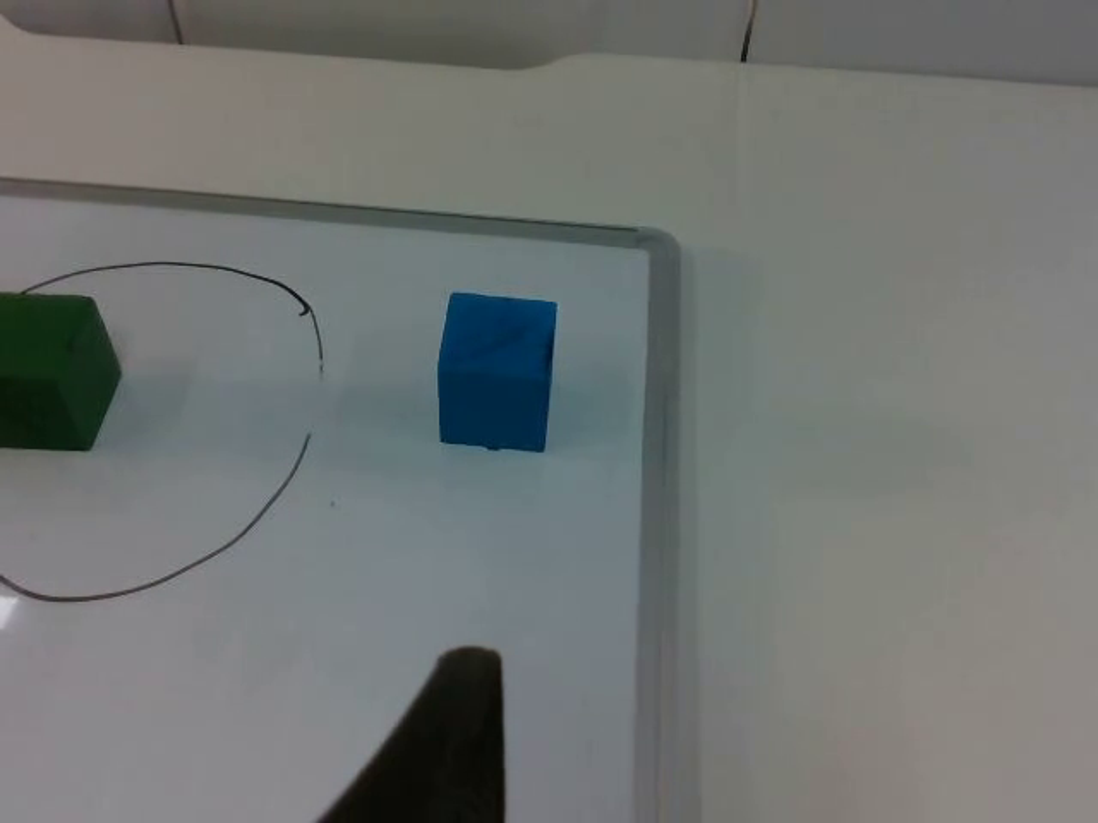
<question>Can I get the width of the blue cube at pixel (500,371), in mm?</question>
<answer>Approx. 49 millimeters.</answer>
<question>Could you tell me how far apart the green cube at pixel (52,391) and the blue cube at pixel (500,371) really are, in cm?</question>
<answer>Approx. 18.6 centimeters.</answer>
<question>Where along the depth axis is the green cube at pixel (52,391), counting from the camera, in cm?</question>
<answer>Approx. 43.8 centimeters.</answer>
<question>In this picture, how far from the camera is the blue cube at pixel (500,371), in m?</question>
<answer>Approx. 0.442 meters.</answer>
